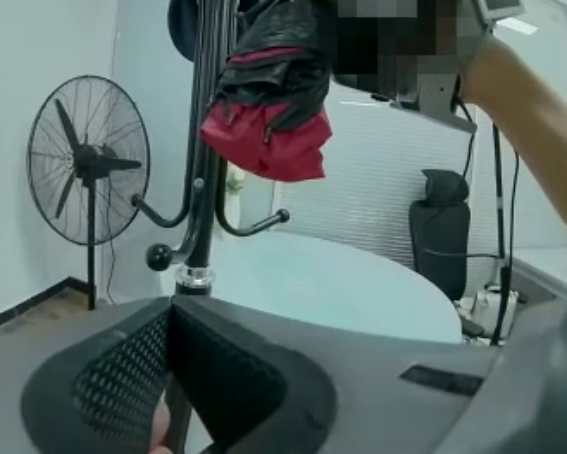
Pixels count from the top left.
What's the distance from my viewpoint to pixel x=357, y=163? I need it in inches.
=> 57.7 inches
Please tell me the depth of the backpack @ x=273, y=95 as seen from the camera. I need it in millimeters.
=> 156 millimeters
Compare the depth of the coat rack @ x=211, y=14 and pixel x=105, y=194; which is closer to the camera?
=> The coat rack @ x=211, y=14
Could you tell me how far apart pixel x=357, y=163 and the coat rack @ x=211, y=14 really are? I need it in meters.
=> 1.324 meters
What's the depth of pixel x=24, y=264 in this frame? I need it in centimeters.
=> 107.6 centimeters
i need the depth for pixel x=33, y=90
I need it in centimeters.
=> 83.6 centimeters
